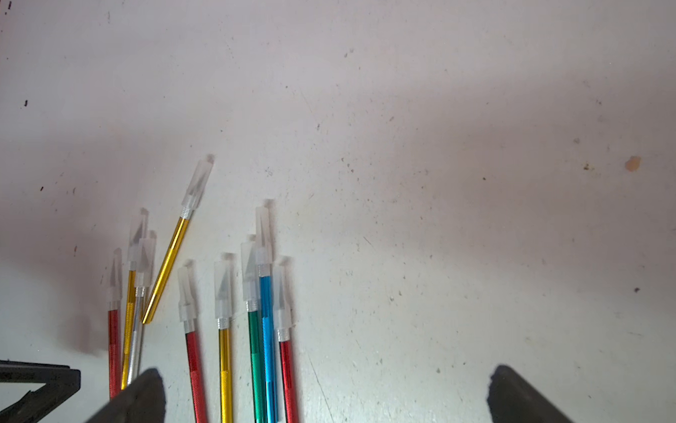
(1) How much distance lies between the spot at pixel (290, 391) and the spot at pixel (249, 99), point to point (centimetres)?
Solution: approx. 21.6 cm
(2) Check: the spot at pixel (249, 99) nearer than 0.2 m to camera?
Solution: no
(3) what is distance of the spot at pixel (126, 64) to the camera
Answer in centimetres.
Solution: approx. 36.4 cm
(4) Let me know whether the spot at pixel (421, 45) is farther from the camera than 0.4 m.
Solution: no
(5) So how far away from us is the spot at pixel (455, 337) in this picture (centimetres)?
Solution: approx. 20.3 cm
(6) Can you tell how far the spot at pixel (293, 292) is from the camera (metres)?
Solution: approx. 0.248 m
